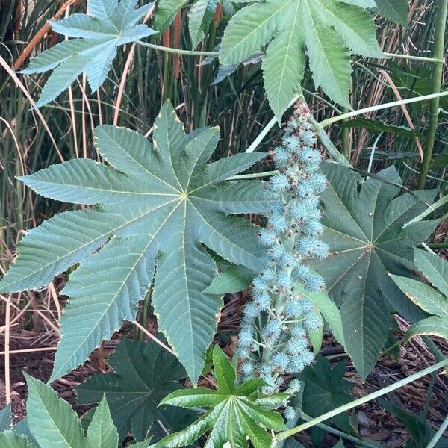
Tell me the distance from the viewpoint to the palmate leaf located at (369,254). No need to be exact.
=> Maybe 4ft.
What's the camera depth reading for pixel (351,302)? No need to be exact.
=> About 4ft.
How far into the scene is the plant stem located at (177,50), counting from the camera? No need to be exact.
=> Looks like 4ft.
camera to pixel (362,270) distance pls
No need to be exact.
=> 4ft, roughly.
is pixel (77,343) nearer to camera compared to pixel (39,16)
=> yes
